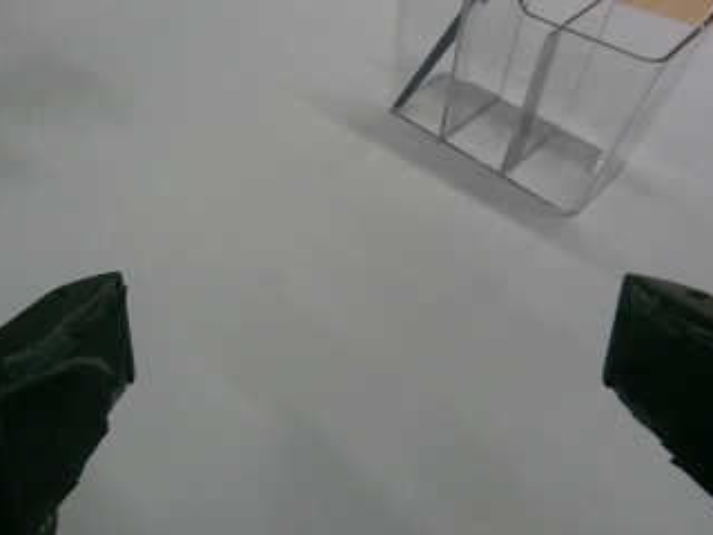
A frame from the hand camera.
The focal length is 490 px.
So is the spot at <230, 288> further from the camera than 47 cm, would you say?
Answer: No.
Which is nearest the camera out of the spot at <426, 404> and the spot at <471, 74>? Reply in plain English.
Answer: Closer: the spot at <426, 404>
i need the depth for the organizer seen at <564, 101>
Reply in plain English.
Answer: Maybe 21.7 cm.
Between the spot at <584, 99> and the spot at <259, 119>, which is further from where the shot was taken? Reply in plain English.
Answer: I think the spot at <259, 119>.
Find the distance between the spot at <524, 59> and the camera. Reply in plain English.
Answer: It's roughly 21.8 cm from the lens.
